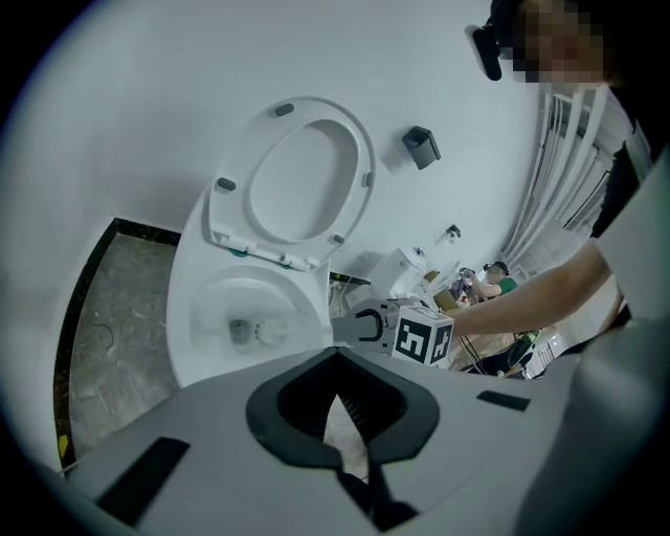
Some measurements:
### Depth to the black box seen at 421,148, please.
Roughly 55.3 cm.

### Give me the range from the camera to the spot at 363,178.
Roughly 38.7 cm.

### I need the actual distance from the spot at 274,147 to the black box seen at 421,148, not the on-screen one.
Roughly 65.8 cm.

### From where the camera stands, is the spot at 456,199 or the spot at 266,168 closer?
The spot at 266,168.

### Along the viewing direction, how far away is the spot at 451,248?
Roughly 176.9 cm.

### In this picture, how far from the camera is the spot at 274,147?
Roughly 26.8 cm.

### Say the depth of the spot at 199,213.
Roughly 26.8 cm.

